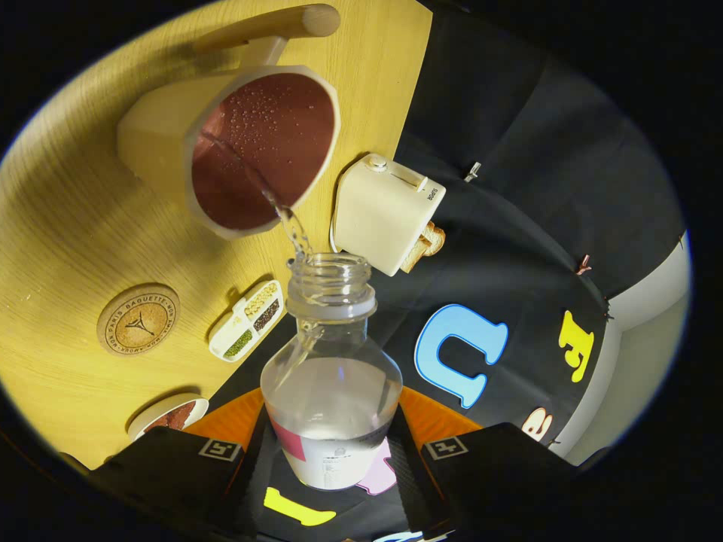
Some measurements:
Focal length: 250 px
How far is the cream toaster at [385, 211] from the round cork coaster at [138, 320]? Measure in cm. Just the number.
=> 35.5
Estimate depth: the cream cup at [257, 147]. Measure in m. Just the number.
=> 0.113
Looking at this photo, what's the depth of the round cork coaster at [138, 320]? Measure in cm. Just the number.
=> 15.2
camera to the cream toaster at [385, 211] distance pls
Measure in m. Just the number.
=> 0.365
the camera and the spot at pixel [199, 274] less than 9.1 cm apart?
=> No.
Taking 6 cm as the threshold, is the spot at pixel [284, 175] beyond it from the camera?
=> Yes.
